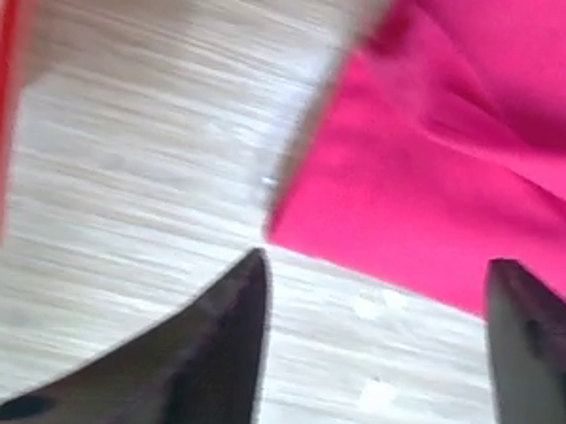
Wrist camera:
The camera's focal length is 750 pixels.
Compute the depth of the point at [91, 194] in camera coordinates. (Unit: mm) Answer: Looks like 242mm.
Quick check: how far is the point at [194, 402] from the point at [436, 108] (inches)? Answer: Straight line: 5.8in.
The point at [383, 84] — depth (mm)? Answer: Depth: 215mm.
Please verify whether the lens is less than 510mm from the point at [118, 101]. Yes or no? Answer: yes
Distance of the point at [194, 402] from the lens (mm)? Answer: The camera is 93mm from the point at [194, 402].
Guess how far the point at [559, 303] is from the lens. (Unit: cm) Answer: Estimated at 11.2cm.
